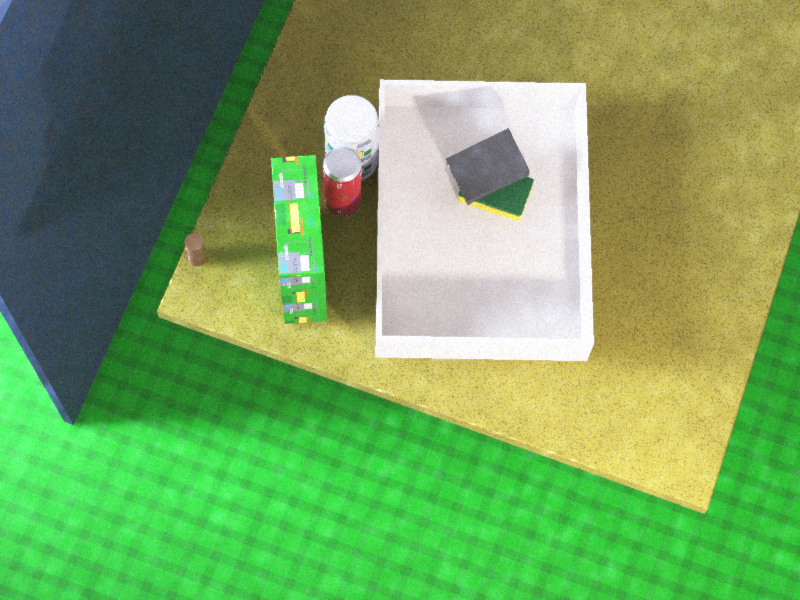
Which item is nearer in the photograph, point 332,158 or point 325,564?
point 332,158

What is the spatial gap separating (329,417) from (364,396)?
0.08m

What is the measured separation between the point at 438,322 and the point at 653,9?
61.1cm

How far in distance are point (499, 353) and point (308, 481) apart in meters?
0.99

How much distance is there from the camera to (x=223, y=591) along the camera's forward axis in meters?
3.26

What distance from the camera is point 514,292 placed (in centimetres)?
249.3

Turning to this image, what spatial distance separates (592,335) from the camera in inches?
94.42

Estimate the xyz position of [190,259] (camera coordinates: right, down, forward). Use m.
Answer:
(-0.300, -0.058, 2.480)

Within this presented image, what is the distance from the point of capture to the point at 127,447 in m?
3.35

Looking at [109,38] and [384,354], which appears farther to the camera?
[109,38]

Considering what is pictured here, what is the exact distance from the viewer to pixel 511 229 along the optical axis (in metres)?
2.53

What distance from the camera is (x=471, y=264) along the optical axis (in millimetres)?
2506

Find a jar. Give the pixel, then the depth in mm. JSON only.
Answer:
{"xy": [354, 130], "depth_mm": 2421}

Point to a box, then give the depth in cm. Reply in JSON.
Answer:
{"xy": [488, 166], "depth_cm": 247.1}

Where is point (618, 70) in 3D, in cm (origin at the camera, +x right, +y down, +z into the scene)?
(33.0, -34.7, 262.2)

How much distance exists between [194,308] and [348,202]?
0.27 metres

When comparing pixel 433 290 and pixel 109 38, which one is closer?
pixel 433 290

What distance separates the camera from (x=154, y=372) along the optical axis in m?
3.40

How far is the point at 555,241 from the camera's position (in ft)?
8.27
